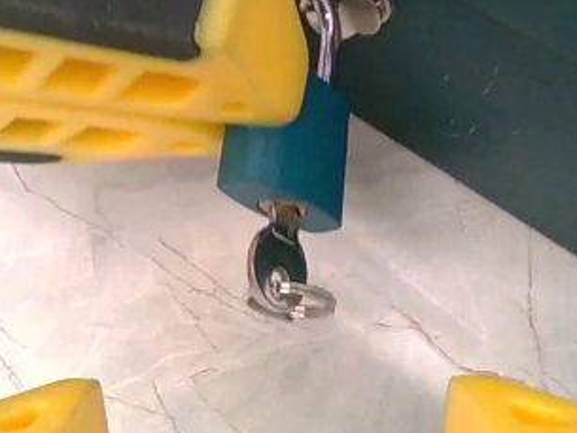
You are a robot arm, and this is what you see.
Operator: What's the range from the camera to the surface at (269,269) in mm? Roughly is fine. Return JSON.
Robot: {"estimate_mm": 123}
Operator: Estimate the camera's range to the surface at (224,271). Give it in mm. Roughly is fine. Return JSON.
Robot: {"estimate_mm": 167}
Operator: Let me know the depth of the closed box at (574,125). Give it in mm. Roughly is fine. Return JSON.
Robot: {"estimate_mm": 131}
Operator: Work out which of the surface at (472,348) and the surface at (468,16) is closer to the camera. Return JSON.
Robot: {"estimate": "surface at (468,16)"}
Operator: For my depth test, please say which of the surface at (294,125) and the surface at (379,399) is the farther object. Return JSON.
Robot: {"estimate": "surface at (379,399)"}
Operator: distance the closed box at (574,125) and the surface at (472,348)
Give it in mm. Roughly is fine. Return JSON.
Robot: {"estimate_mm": 52}
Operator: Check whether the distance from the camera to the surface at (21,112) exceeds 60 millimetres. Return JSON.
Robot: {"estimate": true}
